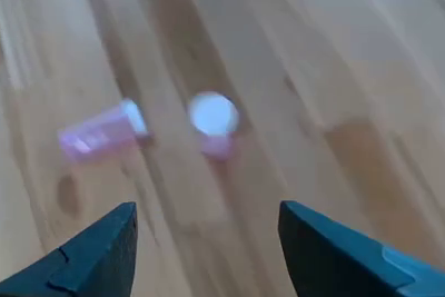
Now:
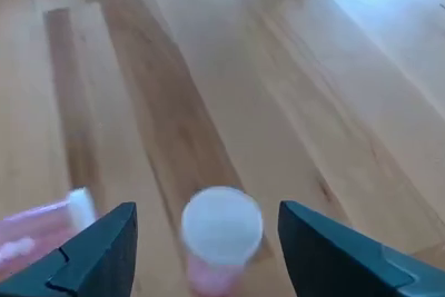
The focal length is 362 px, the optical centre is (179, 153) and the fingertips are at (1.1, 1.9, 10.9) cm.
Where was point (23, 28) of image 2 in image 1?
out of view
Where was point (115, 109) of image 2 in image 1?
[142, 40]
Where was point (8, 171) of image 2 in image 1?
[78, 92]
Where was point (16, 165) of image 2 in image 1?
[82, 87]
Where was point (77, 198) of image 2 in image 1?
[130, 109]
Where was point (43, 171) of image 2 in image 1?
[101, 90]
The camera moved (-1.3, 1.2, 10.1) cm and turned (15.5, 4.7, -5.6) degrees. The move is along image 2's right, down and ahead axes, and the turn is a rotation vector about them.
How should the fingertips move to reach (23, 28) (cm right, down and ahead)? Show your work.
In image 1: out of view, so can't triangulate
Depth by eye ~ 26.6 cm
Right of the camera = (x - centre x) * depth / focal length = (23 - 179) * 26.6 / 362 = -11.5 cm
Down from the camera = (y - centre y) * depth / focal length = (28 - 153) * 26.6 / 362 = -9.2 cm
From the fingertips = (right, down, depth) - fingertips = (-11.5, -9.2, 26.6) - (1.1, 1.9, 10.9) = (-12.6, -11.1, 15.7) cm
Between the fingers? no
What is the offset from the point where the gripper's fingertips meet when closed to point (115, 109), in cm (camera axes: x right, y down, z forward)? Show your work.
In image 1: (142, 40)
Lens distortion: small
Without the rotation = (142, 40) rotated by (-15.5, -4.7, 5.6) degrees = (120, 136)
Parallax in y = 136 - 109 = 27 px
Pixels from centre = 136 - 153 = -17 px
Depth = (focal length * move down - pixels from centre * move ahead) / parallax = (362 * 1.2 - (-17) * 10.1) / 27 = (434.4 - (-171.7)) / 27 = 606.1 / 27 = 22.4 cm
Right of the camera = (x - centre x) * depth / focal length = (115 - 179) * 22.4 / 362 = -4.0 cm
Down from the camera = (y - centre y) * depth / focal length = (109 - 153) * 22.4 / 362 = -2.7 cm
From the fingertips = (right, down, depth) - fingertips = (-4.0, -2.7, 22.4) - (1.1, 1.9, 10.9) = (-5.1, -4.6, 11.5) cm
Between the fingers? no
